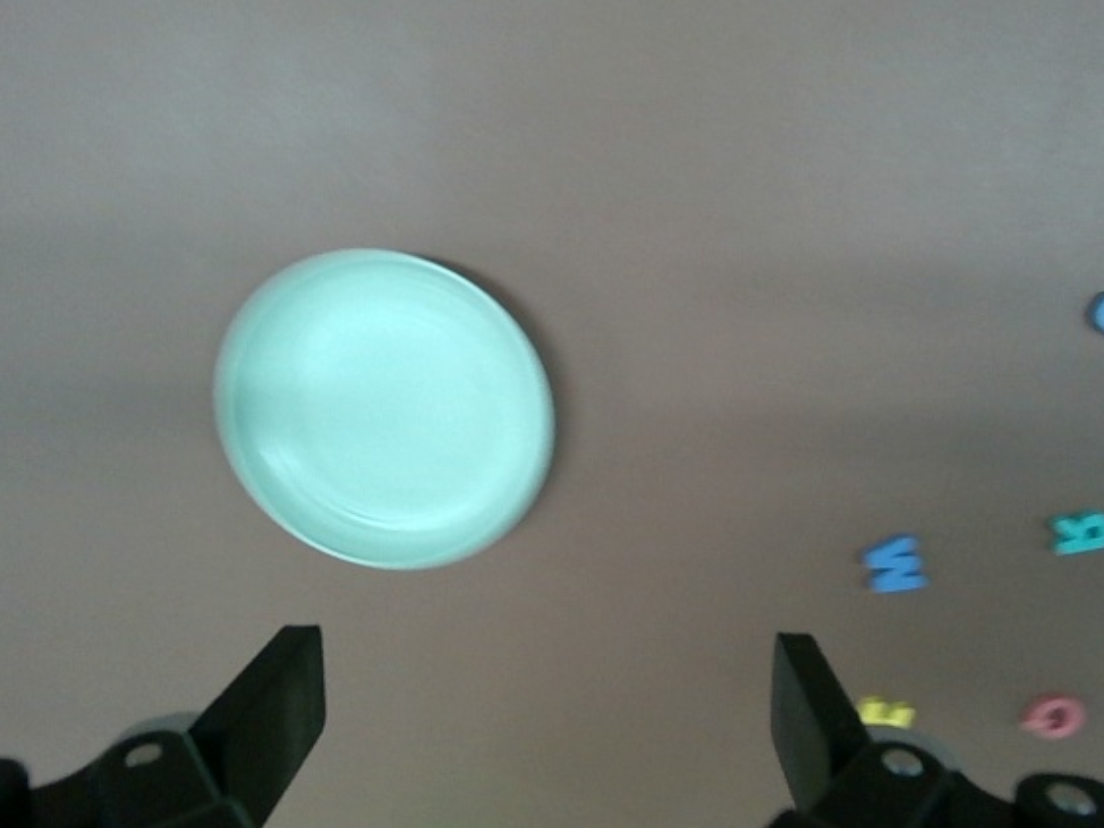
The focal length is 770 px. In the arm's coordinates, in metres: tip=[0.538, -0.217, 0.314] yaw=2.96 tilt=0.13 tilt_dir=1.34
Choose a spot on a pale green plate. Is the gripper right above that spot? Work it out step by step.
Pale green plate: pixel (383, 397)
Where the gripper would land: (584, 367)
Gap right in the image ~ -0.126 m
Gap up in the image ~ -0.016 m
Image right, in the arm's axes = (cos(yaw), sin(yaw)) = (cos(2.96), sin(2.96)) = (-0.984, 0.181)
Image up, in the arm's axes = (-sin(yaw), cos(yaw)) = (-0.181, -0.984)
Move = gap right * image right + gap up * image up = -0.126 * (-0.984, 0.181) + (-0.016) * (-0.181, -0.984) = (0.127, -0.007) m
Goal = tip + move = (0.538, -0.217) + (0.127, -0.007) = (0.665, -0.224) m
Length of the move = sqrt(0.127**2 + (-0.007)**2) = 0.127 m
Lined up (within 0.02 m)? 0.127 >= 0.02, so no
